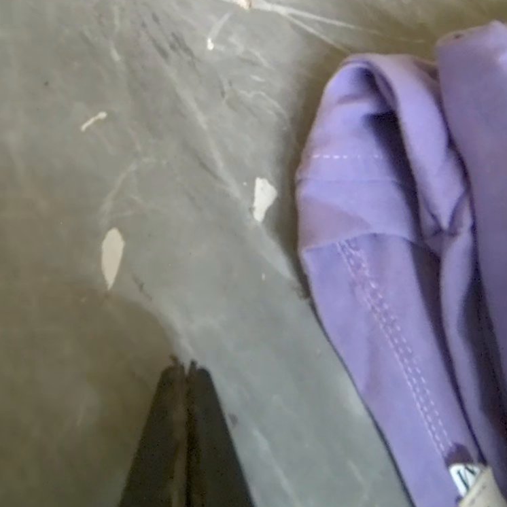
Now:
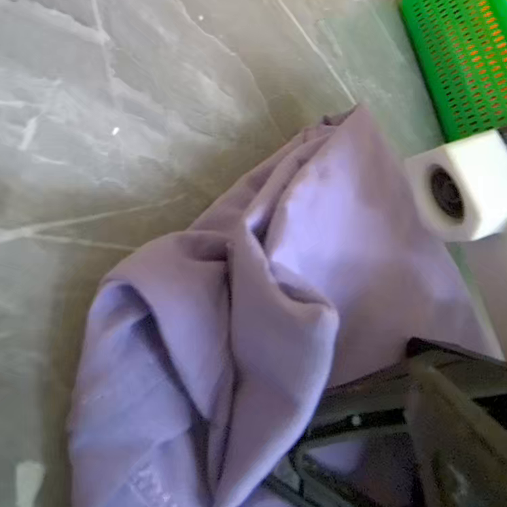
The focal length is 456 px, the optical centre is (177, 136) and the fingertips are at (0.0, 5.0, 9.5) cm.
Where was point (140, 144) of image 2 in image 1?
out of view
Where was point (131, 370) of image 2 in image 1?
[359, 150]
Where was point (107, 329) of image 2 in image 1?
[342, 103]
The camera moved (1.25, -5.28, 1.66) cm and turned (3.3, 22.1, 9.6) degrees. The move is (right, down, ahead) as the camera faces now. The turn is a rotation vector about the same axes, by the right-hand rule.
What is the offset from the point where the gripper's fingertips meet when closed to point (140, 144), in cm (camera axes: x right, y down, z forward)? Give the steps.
In image 1: out of view, so can't triangulate
Estimated depth ≈ 16.8 cm
Right of the camera = (x − centre x) × depth ÷ focal length = (140 − 177) × 16.8 ÷ 456 = -1.4 cm
Down from the camera = (y − centre y) × depth ÷ focal length = (144 − 136) × 16.8 ÷ 456 = 0.3 cm
From the fingertips = (right, down, depth) − fingertips = (-1.4, 0.3, 16.8) − (0.0, 5.0, 9.5) = (-1.4, -4.7, 7.3) cm
Is that point where the fingertips would close? no
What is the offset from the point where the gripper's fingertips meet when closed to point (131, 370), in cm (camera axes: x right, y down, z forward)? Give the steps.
In image 1: (359, 150)
Lens distortion: small
Without the rotation = (359, 150) rotated by (-3.3, -22.1, -9.6) degrees = (177, 160)
Disparity in y = 160 − 370 = -210 px
Pixels from centre = 160 − 136 = 24 px
Depth = (focal length × move down − pixels from centre × move ahead) ÷ disparity = (456 × (-5.28) − 24 × 1.66) ÷ (-210) = (-2407.68 − 39.84) ÷ (-210) = -2447.52 ÷ (-210) = 11.7 cm
Right of the camera ≈ -1.2 cm
Down from the camera ≈ 5.6 cm
From the fingertips = (right, down, depth) − fingertips = (-1.2, 5.6, 11.7) − (0.0, 5.0, 9.5) = (-1.2, 0.6, 2.2) cm
Is that point where the fingertips would close? no
